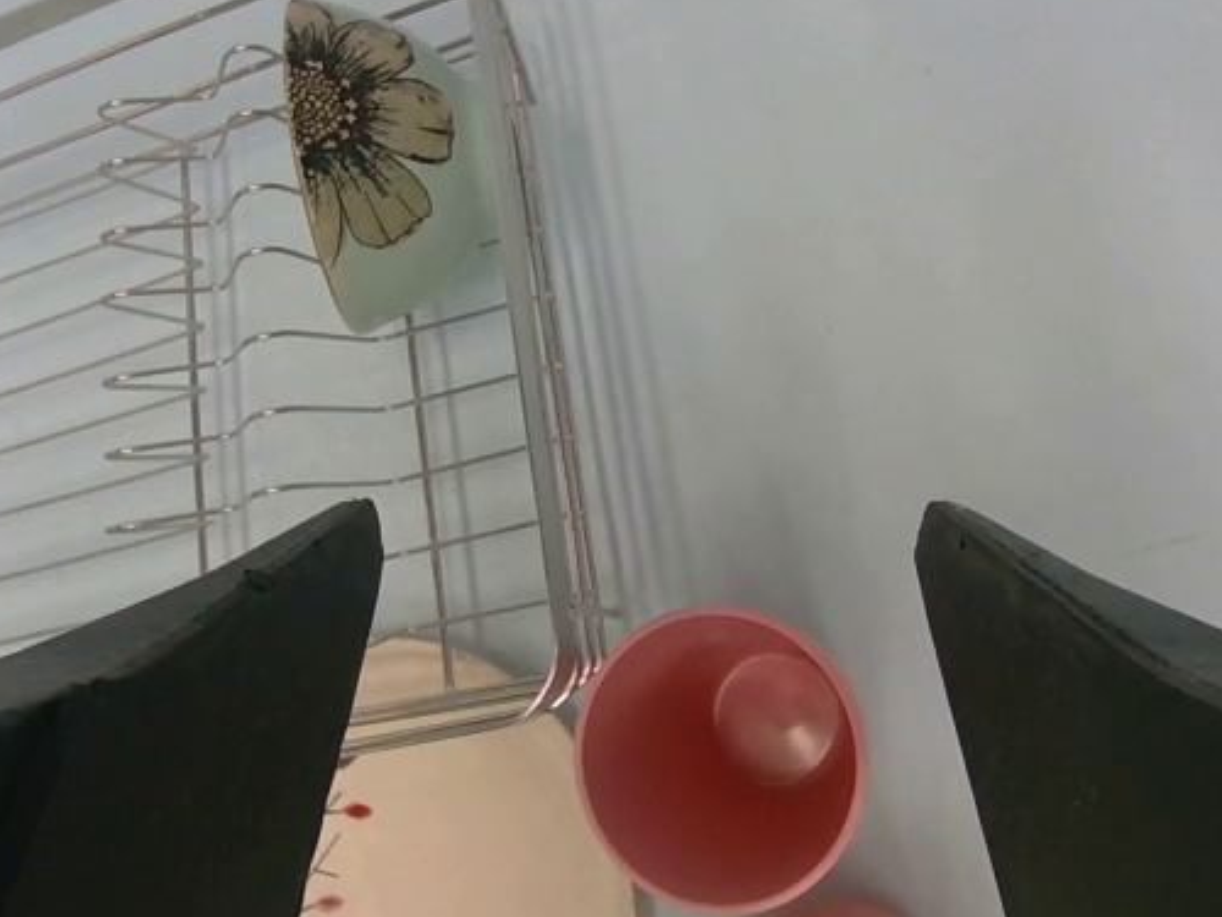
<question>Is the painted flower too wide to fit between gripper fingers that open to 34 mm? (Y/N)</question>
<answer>Y.</answer>
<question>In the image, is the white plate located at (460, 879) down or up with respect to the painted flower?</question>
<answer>down</answer>
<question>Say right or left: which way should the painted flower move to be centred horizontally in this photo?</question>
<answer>right</answer>
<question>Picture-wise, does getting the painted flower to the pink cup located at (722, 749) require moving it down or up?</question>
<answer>down</answer>
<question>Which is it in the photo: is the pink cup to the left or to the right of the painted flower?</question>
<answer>right</answer>
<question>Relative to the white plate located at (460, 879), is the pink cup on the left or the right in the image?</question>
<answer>right</answer>
